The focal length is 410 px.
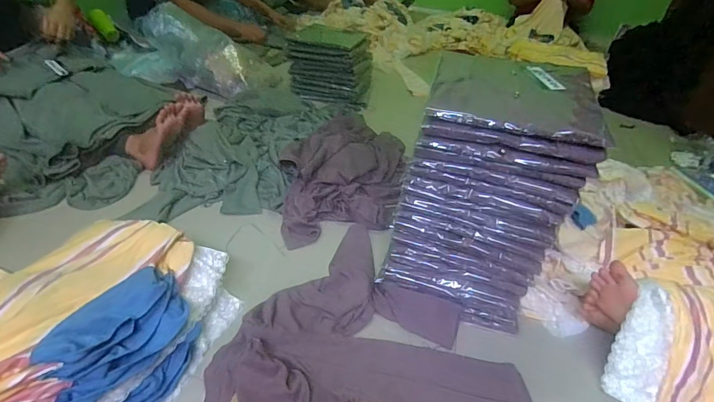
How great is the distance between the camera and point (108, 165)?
1.088 metres

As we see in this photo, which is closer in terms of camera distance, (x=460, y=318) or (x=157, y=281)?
(x=157, y=281)

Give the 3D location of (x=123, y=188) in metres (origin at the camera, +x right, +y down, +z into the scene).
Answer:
(-0.608, -0.033, 1.058)

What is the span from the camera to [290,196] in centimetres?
105.1

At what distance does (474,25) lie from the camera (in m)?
2.638

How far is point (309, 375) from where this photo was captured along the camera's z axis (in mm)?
662

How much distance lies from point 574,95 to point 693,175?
3.759 feet

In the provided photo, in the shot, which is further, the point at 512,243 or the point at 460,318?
the point at 460,318

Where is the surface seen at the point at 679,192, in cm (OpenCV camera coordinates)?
(91.9, -2.5, 116.0)

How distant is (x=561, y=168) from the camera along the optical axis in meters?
0.609

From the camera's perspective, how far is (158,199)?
3.361 ft

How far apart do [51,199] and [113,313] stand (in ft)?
1.903

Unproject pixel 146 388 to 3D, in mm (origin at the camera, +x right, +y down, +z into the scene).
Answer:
(-308, 274, 595)

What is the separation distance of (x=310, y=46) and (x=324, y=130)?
47.9 cm

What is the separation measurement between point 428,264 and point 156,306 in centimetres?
47.5

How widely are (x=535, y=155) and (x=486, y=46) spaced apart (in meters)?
2.044

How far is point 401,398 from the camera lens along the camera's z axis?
0.664m

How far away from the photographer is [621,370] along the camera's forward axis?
2.300ft

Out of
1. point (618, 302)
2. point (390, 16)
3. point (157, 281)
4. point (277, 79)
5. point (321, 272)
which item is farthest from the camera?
point (390, 16)

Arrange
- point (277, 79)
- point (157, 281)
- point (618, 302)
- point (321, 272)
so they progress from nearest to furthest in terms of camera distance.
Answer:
point (157, 281), point (618, 302), point (321, 272), point (277, 79)

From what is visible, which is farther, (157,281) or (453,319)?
(453,319)

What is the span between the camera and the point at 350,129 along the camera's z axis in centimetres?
130.7

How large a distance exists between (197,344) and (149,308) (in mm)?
122
